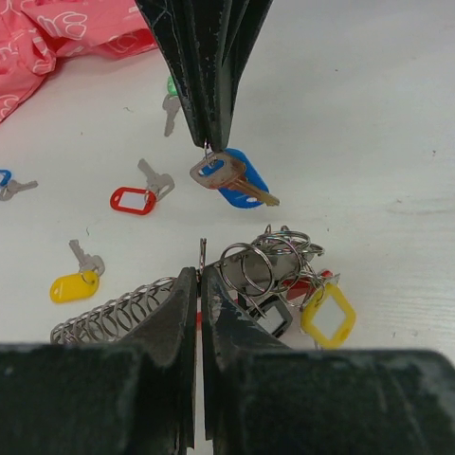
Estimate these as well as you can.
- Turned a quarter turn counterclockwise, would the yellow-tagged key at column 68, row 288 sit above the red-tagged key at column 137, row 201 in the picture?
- No.
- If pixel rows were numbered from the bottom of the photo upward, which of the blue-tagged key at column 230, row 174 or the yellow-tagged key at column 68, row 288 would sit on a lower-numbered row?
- The yellow-tagged key.
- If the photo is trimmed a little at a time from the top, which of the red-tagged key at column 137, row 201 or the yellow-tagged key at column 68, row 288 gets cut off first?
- The red-tagged key.
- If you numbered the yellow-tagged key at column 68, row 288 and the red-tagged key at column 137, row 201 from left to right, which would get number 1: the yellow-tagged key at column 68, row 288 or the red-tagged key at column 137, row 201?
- The yellow-tagged key.
